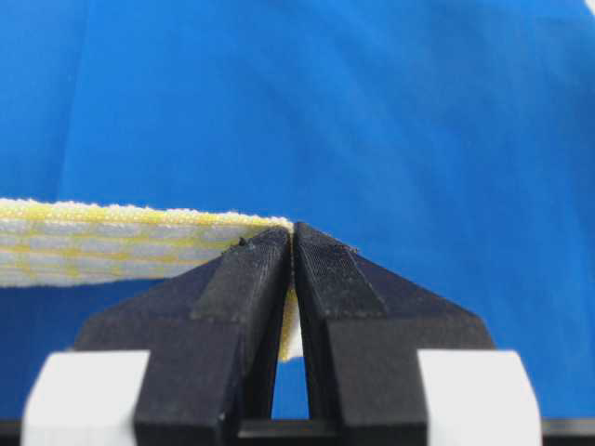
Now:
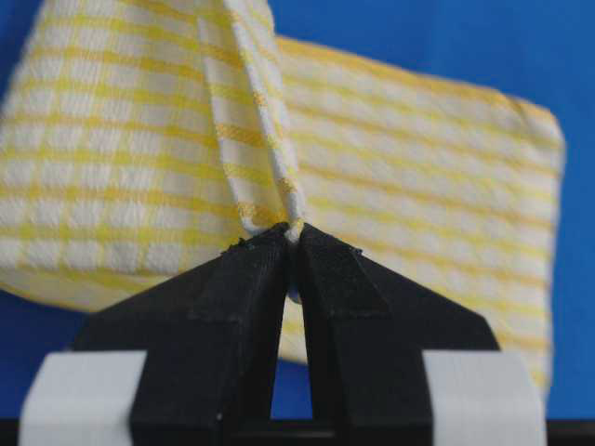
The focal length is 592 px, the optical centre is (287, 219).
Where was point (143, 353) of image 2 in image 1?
on the gripper
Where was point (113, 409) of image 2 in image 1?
on the gripper
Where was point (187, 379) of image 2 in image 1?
on the gripper
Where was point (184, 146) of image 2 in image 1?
out of view
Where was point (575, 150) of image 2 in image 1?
hidden
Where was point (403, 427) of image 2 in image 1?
on the gripper
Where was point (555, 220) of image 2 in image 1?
hidden
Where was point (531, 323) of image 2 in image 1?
out of view
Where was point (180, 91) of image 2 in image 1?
out of view
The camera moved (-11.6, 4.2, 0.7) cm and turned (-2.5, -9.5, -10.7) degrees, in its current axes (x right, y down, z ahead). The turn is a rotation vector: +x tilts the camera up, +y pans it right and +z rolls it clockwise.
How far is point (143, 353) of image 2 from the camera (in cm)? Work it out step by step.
In image 1: it moves with the camera, so can't triangulate
Estimated depth ≈ 7.5 cm
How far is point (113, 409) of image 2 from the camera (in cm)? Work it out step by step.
In image 1: it moves with the camera, so can't triangulate
Estimated depth ≈ 6.5 cm
